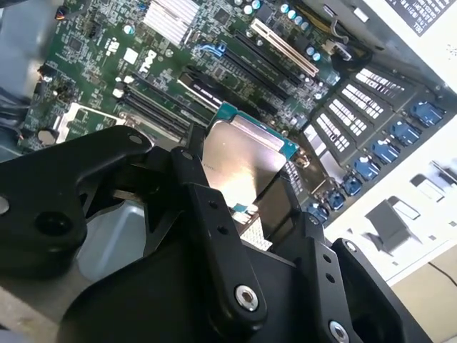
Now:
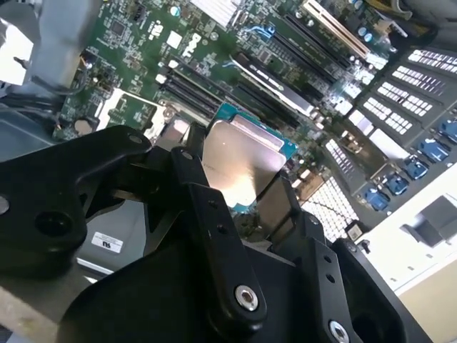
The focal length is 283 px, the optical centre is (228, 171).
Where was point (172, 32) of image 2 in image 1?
[128, 49]
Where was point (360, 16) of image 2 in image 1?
[308, 37]
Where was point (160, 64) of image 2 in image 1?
[117, 79]
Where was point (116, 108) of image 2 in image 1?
[78, 120]
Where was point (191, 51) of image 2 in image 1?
[148, 67]
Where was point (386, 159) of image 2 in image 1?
[326, 176]
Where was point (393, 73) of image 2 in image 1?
[343, 91]
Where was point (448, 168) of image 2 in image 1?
[372, 188]
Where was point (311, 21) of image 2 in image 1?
[260, 41]
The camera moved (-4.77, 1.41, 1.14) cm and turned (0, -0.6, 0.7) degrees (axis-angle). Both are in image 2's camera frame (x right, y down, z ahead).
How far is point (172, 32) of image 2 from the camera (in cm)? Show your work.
In image 1: (128, 49)
Lens distortion: small
With the camera's turn undone = (128, 49) rotated by (0, 0.6, -0.7) degrees = (130, 51)
Disparity in x = 130 − 172 = -42 px
Pixels from centre = 130 − 228 = -98 px
Depth = (focal length × move right − pixels from centre × move ahead) / disparity = (283 × (-4.77) − (-98) × 1.14) / (-42) = (-1349.91 − (-111.72)) / (-42) = -1238.19 / (-42) = 29.5 cm
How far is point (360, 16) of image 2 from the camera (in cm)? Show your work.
In image 1: (308, 37)
Lens distortion: small
With the camera's turn undone = (308, 37) rotated by (0, 0.6, -0.7) degrees = (310, 36)
Disparity in x = 310 − 360 = -50 px
Pixels from centre = 310 − 228 = 82 px
Depth = (focal length × move right − pixels from centre × move ahead) / disparity = (283 × (-4.77) − 82 × 1.14) / (-50) = (-1349.91 − 93.48) / (-50) = -1443.39 / (-50) = 28.9 cm
